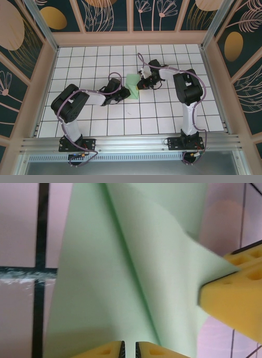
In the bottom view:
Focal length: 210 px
Query: Please say distance from gripper finger tip until the sheet near 134,227. I need it in inches.
Result: 2.2 inches
